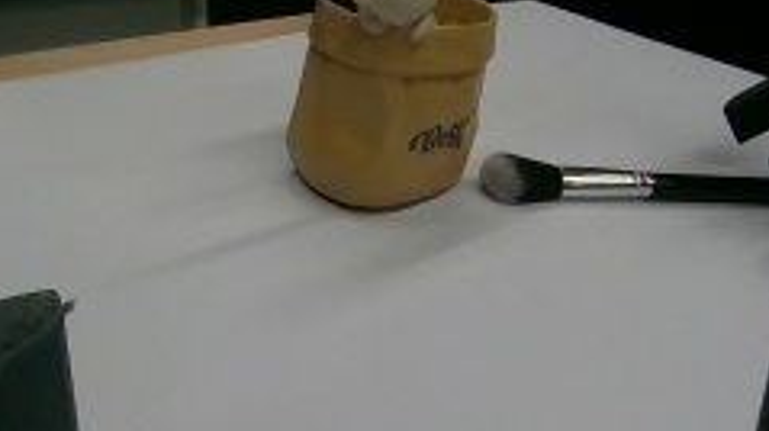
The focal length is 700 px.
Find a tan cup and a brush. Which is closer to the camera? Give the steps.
Tan cup: at (387, 91), depth: about 26.8 cm
Brush: at (522, 178), depth: about 31.1 cm
Depths: 26.8 < 31.1
Closer: tan cup
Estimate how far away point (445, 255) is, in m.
0.28
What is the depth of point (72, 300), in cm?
23.1
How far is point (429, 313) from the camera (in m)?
0.24
